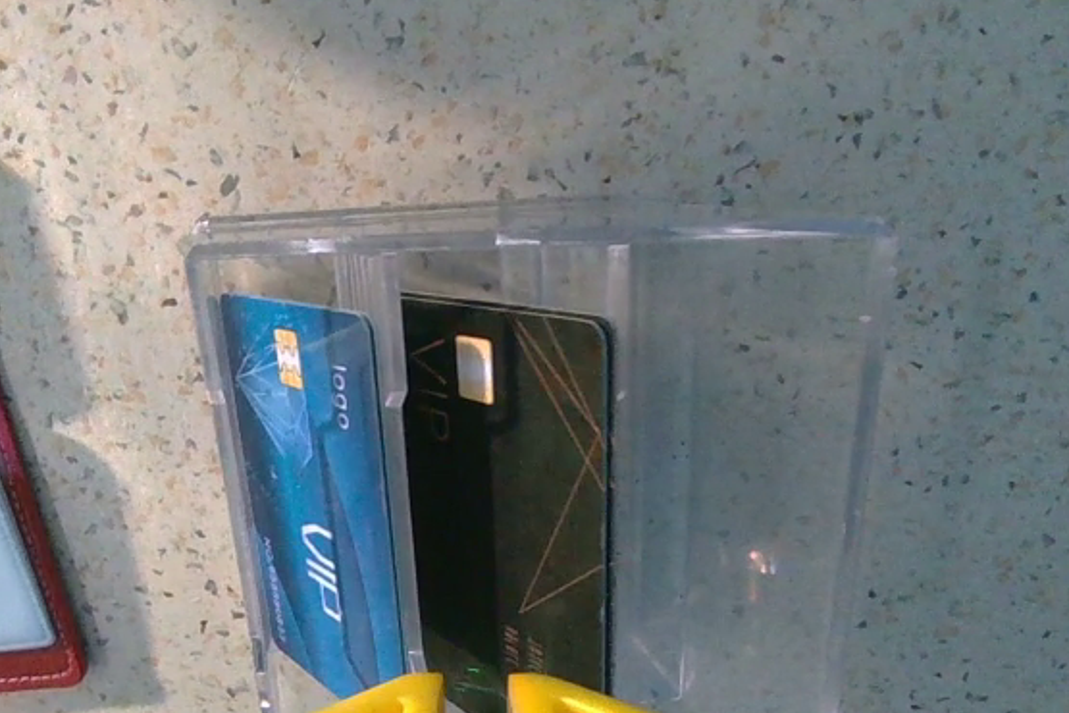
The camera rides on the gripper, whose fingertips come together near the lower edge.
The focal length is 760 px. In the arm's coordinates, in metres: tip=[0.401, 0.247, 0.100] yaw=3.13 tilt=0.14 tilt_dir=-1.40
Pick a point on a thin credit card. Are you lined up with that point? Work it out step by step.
Thin credit card: pixel (507, 401)
Going straight down, the gripper lands at: (481, 546)
Gap right in the image ≈ 0.005 m
Gap up in the image ≈ 0.027 m
Image right, in the arm's axes = (cos(yaw), sin(yaw)) = (cos(3.13), sin(3.13)) = (-1.000, 0.012)
Image up, in the arm's axes = (-sin(yaw), cos(yaw)) = (-0.012, -1.000)
Move = gap right × image right + gap up × image up = 0.005 × (-1.000, 0.012) + 0.027 × (-0.012, -1.000) = (-0.005, -0.027) m
New position = tip + move = (0.401, 0.247) + (-0.005, -0.027) = (0.396, 0.220) m
Distance to move = √((-0.005)² + (-0.027)²) = 0.027 m
Lined up (within 0.02 m)? 0.027 ≥ 0.02, so no
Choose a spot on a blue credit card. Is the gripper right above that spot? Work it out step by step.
Blue credit card: pixel (301, 363)
Going straight down, the gripper lands at: (481, 546)
Gap right in the image ≈ -0.032 m
Gap up in the image ≈ 0.031 m
Image right, in the arm's axes = (cos(yaw), sin(yaw)) = (cos(3.13), sin(3.13)) = (-1.000, 0.012)
Image up, in the arm's axes = (-sin(yaw), cos(yaw)) = (-0.012, -1.000)
Move = gap right × image right + gap up × image up = -0.032 × (-1.000, 0.012) + 0.031 × (-0.012, -1.000) = (0.032, -0.031) m
New position = tip + move = (0.401, 0.247) + (0.032, -0.031) = (0.433, 0.216) m
Distance to move = √(0.032² + (-0.031)²) = 0.045 m
Lined up (within 0.02 m)? 0.045 ≥ 0.02, so no
